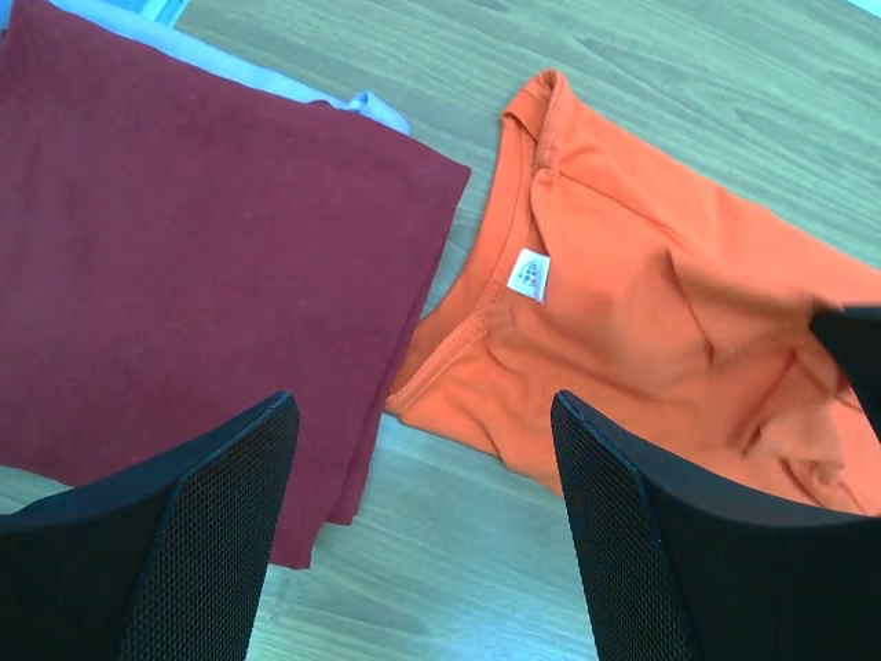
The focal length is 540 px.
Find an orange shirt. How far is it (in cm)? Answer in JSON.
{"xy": [671, 316], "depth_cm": 31.7}
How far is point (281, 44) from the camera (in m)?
0.328
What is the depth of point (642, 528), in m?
0.083
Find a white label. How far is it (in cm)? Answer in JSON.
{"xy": [527, 281], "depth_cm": 31.8}
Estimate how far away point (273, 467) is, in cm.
12.9
